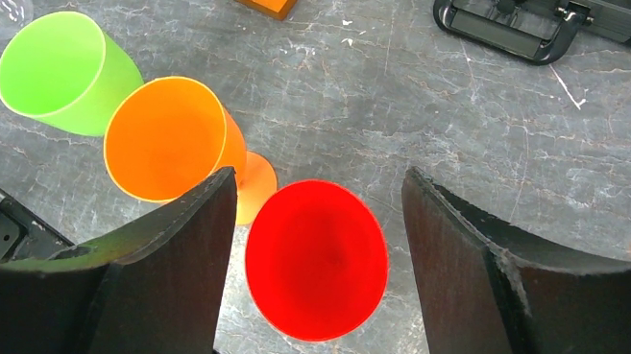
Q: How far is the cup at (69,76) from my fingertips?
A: 28.7 centimeters.
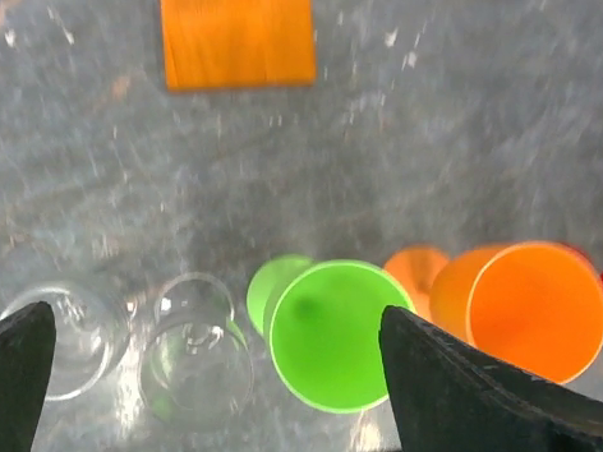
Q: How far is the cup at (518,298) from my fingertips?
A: 29.2 centimeters.
